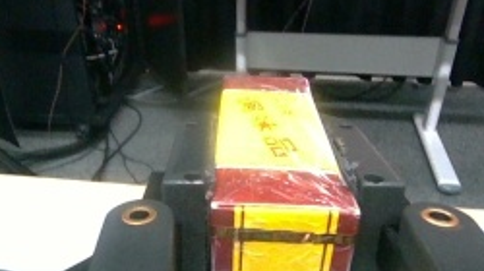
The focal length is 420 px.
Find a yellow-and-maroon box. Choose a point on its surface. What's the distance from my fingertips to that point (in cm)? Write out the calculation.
Where the fingertips would meet: at (255, 155), depth: about 11.2 cm
Yellow-and-maroon box: at (283, 204), depth: about 6.6 cm
Ahead = object depth - fingertip depth = 6.6 - 11.2 = -4.6 cm
Right of the fingertips: about 0.1 cm
Down from the fingertips: about 0.5 cm
Total distance = sqrt(ahead^2 + right^2 + down^2) = sqrt((-4.6)^2 + 0.1^2 + 0.5^2) = 4.6 cm
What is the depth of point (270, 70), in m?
1.712
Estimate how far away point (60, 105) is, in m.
1.576
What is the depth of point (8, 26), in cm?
139.2
